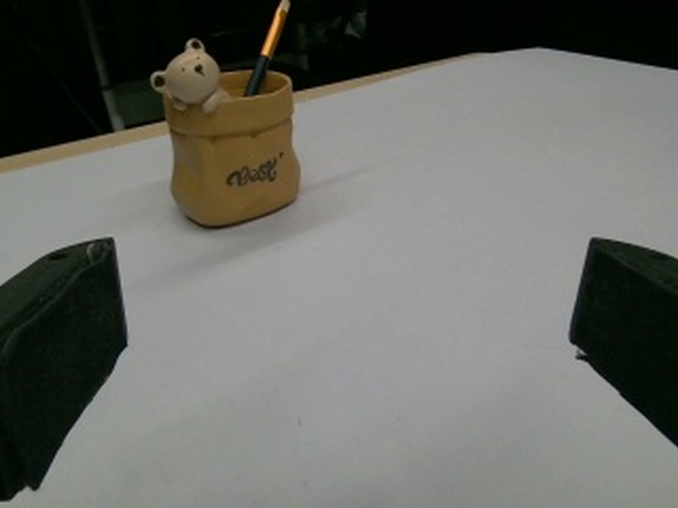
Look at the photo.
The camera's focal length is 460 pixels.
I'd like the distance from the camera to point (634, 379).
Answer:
Somewhere near 83 millimetres.
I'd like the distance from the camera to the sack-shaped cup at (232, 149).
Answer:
Somewhere near 260 millimetres.
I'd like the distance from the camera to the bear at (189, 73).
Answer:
Somewhere near 229 millimetres.
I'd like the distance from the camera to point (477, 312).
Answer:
Somewhere near 222 millimetres.
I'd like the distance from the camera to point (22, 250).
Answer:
Somewhere near 268 millimetres.
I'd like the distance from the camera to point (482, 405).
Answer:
Somewhere near 180 millimetres.
